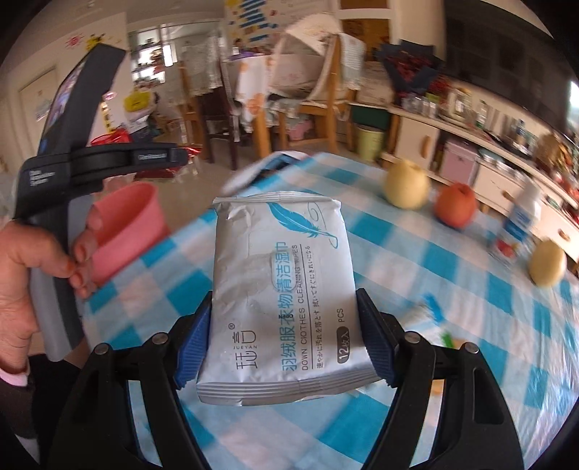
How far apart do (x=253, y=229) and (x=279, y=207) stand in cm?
2.4

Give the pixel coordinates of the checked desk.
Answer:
[253,188]

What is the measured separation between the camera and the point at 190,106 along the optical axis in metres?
1.665

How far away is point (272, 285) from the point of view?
0.109m

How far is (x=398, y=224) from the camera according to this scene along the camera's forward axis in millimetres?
305

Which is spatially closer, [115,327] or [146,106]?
[115,327]

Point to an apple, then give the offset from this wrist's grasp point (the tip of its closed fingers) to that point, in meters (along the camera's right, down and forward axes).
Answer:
(456,204), offset (0.256, -0.085, 0.131)

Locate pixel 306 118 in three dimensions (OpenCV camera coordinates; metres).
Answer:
(0.175, -1.020, 1.727)

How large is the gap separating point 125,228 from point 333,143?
4.486 feet

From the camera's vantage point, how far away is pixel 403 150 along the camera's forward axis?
3.965ft

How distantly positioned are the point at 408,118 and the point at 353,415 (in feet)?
4.716

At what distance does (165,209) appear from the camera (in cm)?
124.7

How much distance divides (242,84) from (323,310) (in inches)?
54.27

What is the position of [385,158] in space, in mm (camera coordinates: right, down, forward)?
(675, -528, 1333)

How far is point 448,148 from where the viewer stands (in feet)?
3.118

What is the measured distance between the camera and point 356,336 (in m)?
0.097

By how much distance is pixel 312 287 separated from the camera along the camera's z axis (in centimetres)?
11.0

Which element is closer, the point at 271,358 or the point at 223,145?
the point at 271,358

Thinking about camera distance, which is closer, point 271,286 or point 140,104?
point 271,286
